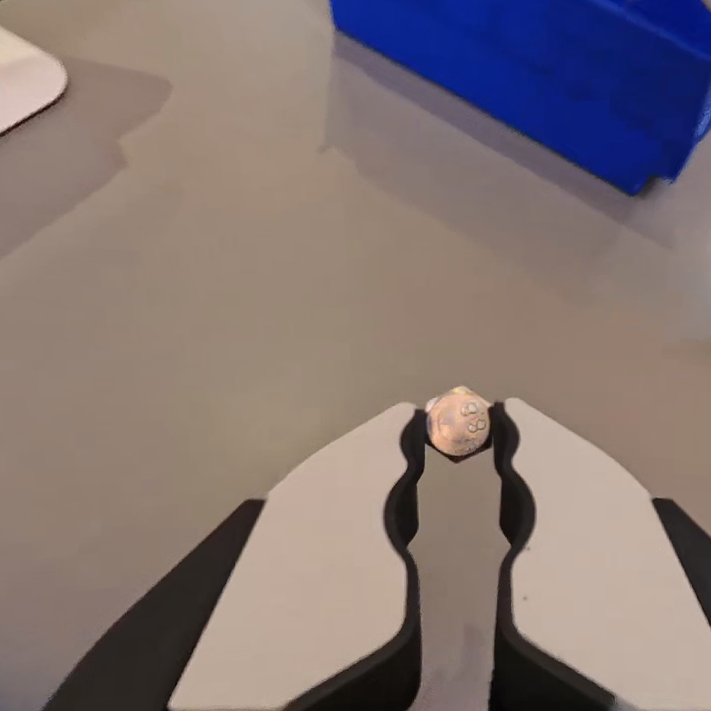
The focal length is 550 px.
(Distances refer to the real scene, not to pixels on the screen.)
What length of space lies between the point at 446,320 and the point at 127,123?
23.6cm

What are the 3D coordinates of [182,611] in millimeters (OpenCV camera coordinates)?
(-22, 36, 75)

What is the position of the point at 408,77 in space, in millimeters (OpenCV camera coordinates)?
(49, -199, 449)

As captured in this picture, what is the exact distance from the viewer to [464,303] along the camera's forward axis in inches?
13.12

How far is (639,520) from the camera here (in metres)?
0.078

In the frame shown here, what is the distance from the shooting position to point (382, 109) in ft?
1.401

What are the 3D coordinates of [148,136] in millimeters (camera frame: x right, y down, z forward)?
(-117, -126, 400)

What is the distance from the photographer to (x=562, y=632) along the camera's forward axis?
6.2 centimetres

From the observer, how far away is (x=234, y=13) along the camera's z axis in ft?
1.563

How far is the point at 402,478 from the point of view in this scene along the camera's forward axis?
9.7cm

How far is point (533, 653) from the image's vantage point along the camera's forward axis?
60 millimetres

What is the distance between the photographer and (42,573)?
250 millimetres

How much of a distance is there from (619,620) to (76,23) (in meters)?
0.509

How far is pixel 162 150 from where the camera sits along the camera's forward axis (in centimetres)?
39.3
